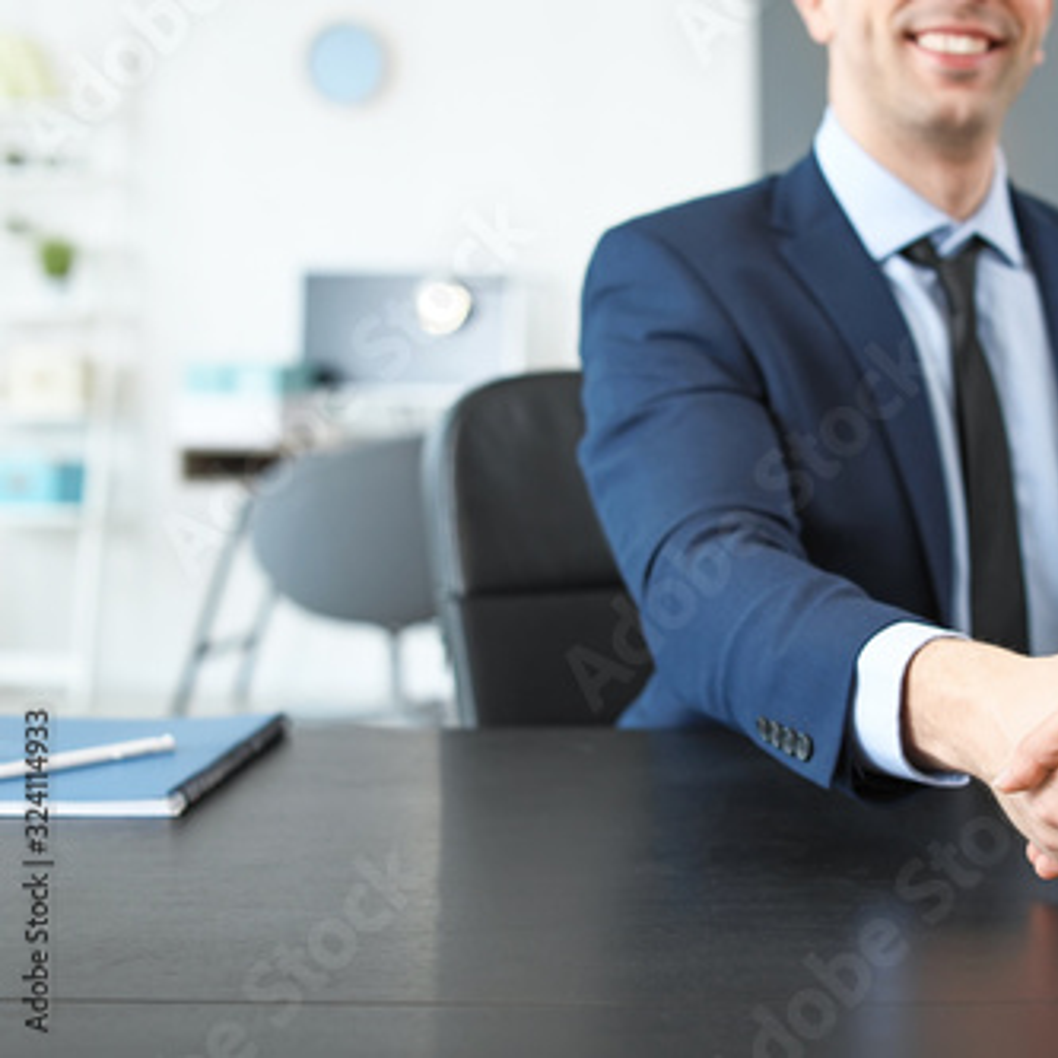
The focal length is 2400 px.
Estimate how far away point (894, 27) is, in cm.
206.9
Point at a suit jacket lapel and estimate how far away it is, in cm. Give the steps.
Location: (872, 347)
Opposite edges: (795, 166), (948, 614)
Span in the image = sqrt((948 - 795)^2 + (614 - 166)^2) = 473 px
Real span ≈ 38.5 cm
Distance from the camera = focal length * real span / span in the image = 2400 * 38.5 / 473 = 195.3 cm
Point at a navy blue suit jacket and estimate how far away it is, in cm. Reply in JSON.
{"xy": [849, 459], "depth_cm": 190.1}
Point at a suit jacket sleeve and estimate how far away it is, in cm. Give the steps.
Location: (710, 513)
Opposite edges: (608, 239), (811, 779)
Span in the image = sqrt((811 - 608)^2 + (779 - 239)^2) = 577 px
Real span ≈ 43.6 cm
Distance from the camera = focal length * real span / span in the image = 2400 * 43.6 / 577 = 181.4 cm
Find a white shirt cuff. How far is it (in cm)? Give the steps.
Location: (888, 703)
Opposite edges: (888, 627), (894, 776)
Span in the image = sqrt((894 - 888)^2 + (776 - 627)^2) = 149 px
Real span ≈ 9.8 cm
Distance from the camera = focal length * real span / span in the image = 2400 * 9.8 / 149 = 157.9 cm
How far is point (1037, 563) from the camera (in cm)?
197.7
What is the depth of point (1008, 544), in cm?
191.8
